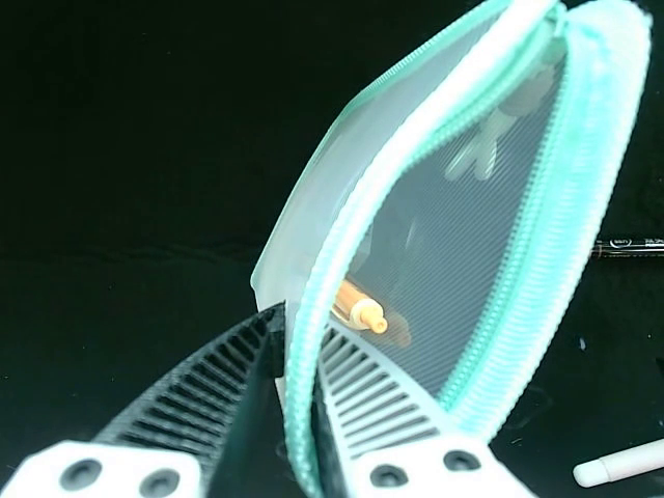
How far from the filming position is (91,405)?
31.5 centimetres

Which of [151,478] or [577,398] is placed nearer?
[151,478]

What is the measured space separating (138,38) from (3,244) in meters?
0.17

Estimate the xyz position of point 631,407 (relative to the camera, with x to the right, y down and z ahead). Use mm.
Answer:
(163, 86, 255)

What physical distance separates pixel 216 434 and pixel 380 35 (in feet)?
0.85

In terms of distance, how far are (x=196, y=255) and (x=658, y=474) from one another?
0.965 ft

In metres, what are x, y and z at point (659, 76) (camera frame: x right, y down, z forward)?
(0.180, -0.095, 0.256)

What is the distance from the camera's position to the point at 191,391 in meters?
0.10

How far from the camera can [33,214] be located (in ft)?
1.07

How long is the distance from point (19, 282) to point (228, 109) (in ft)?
0.63

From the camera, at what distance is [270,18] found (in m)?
0.30

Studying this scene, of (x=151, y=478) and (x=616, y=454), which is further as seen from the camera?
(x=616, y=454)

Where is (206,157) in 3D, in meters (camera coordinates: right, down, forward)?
(-0.081, -0.060, 0.303)

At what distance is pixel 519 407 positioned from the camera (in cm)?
26.6

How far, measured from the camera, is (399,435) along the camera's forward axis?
0.290 feet

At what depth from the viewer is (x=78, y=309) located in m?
0.32

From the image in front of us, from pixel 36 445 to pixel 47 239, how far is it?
0.14 metres

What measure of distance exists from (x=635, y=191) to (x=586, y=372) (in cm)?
10.3

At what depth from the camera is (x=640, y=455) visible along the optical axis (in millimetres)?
253

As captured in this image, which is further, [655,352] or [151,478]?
[655,352]

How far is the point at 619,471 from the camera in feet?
0.83
